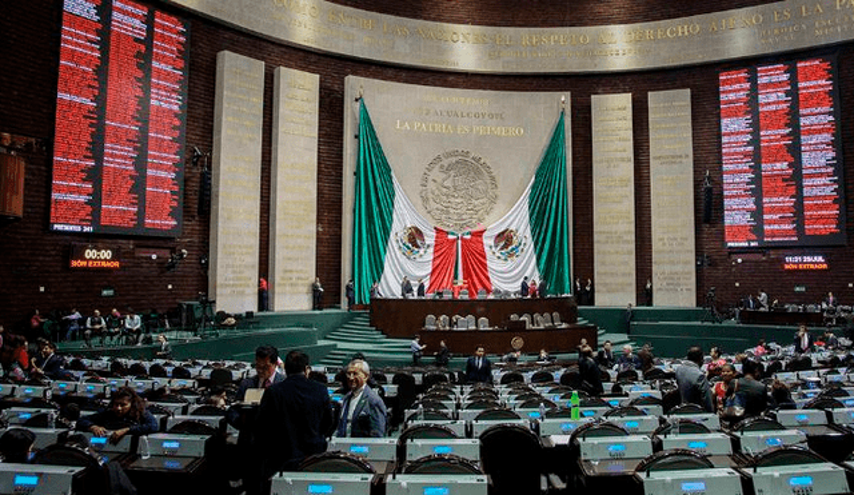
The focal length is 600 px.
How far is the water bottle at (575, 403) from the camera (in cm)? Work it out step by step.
Endpoints: (575, 390), (575, 420)
Real span ≈ 27.9 cm
Apparent span = 420 − 390 = 30 px
Depth = focal length × real span ÷ apparent span = 600 × 27.9 ÷ 30 = 558.0 cm
